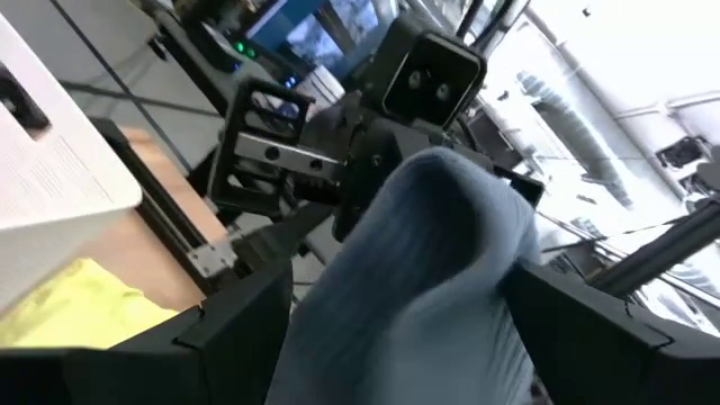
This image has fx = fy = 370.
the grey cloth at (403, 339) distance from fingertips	21 mm.
